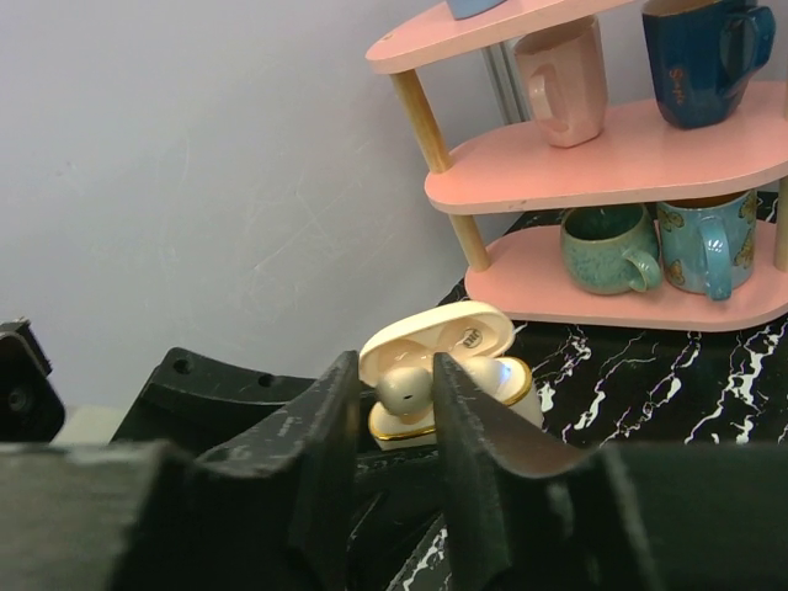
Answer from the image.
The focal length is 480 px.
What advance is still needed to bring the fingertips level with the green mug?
295 mm along the approach axis.

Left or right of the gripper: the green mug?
Confirmed: right.

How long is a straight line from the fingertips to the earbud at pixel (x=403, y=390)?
Something like 9 mm.

